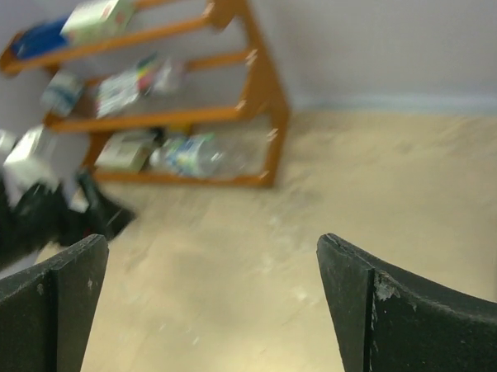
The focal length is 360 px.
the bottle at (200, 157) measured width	3.2in.
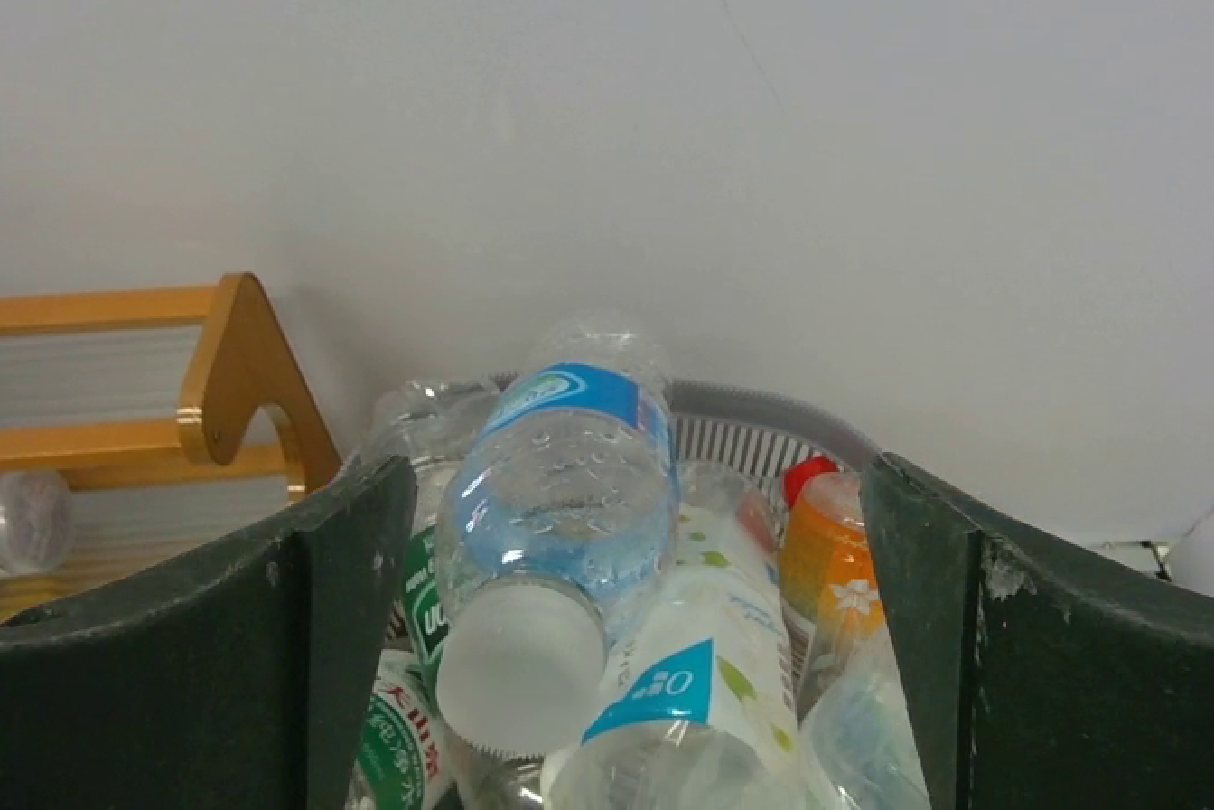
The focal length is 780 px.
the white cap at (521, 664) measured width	1.2in.
